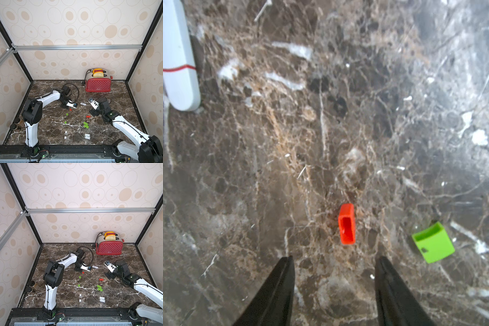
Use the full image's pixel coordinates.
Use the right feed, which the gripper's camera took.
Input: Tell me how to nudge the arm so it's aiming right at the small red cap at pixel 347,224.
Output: Right: 0.9 cm, then up: 0.3 cm
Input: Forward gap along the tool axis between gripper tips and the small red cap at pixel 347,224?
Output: 2.5 cm
